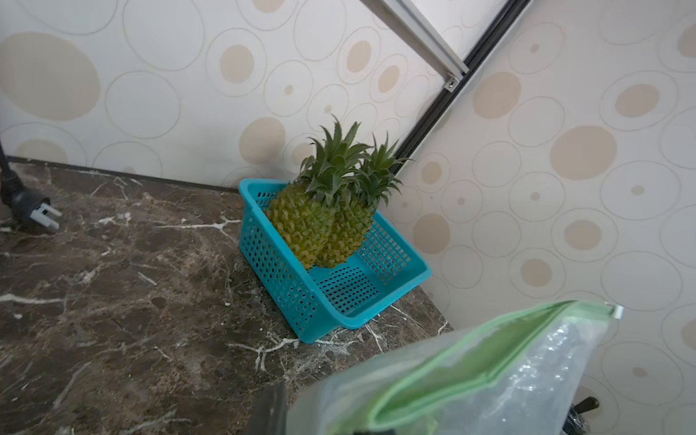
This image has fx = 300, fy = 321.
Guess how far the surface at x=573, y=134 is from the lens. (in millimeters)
Roughly 693 millimeters.
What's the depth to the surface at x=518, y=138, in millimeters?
Roughly 756 millimeters.
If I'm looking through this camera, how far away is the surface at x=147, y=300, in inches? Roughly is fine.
Roughly 13 inches.
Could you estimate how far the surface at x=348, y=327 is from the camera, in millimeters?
Roughly 356 millimeters.
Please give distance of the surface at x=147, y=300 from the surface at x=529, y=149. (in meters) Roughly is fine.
Roughly 0.80 meters.
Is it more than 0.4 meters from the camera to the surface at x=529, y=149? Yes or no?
Yes.
